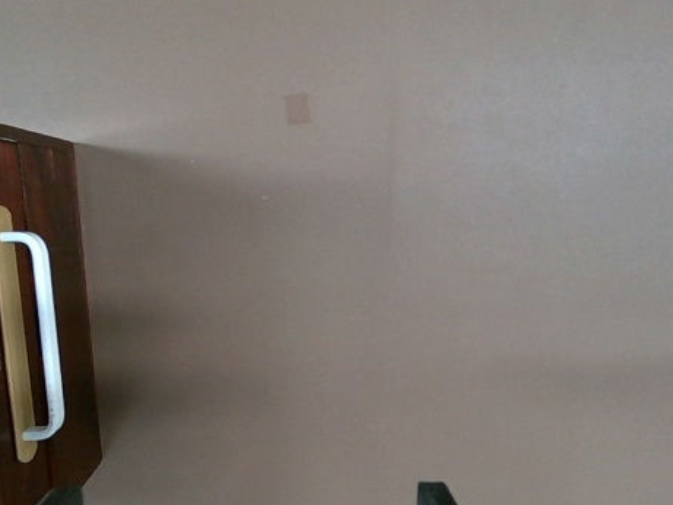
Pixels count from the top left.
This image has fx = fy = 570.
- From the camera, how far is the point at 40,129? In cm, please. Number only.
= 55.9
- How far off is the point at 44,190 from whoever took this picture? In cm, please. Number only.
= 49.1
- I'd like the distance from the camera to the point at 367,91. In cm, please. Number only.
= 57.3
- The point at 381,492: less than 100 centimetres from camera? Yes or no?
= yes
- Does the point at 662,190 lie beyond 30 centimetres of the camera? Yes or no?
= yes
